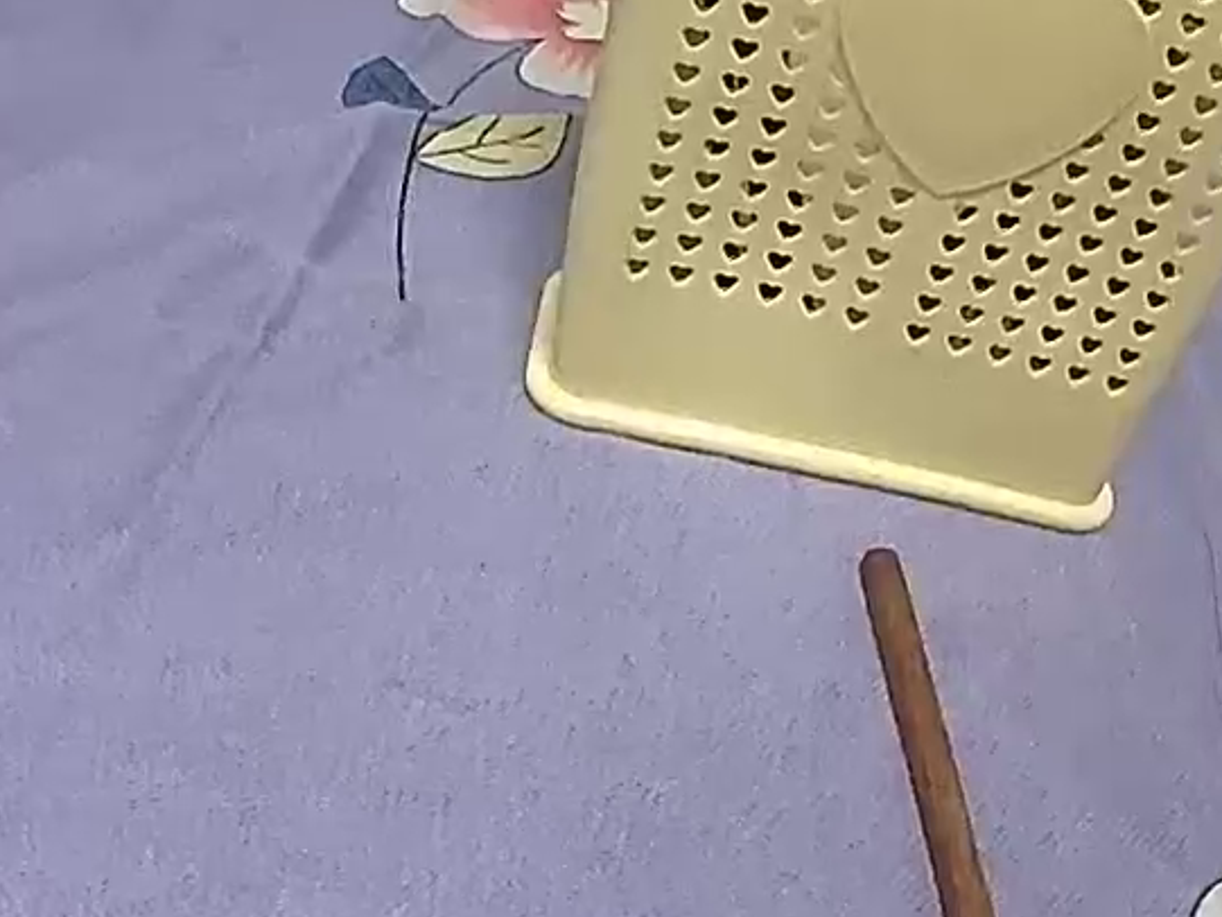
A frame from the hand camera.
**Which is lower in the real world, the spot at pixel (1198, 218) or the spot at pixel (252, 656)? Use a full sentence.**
The one that's lower is the spot at pixel (252, 656).

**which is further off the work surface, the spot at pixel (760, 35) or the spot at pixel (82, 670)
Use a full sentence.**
Of the spot at pixel (760, 35) and the spot at pixel (82, 670), the spot at pixel (760, 35) is higher.

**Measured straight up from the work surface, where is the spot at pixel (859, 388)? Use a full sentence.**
The spot at pixel (859, 388) is 2.0 cm above the work surface.

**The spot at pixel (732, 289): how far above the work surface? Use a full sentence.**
Relative to the work surface, the height of the spot at pixel (732, 289) is 3.5 cm.

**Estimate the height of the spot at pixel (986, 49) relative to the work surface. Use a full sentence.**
Measured up from the work surface, the spot at pixel (986, 49) is at 9.7 cm.

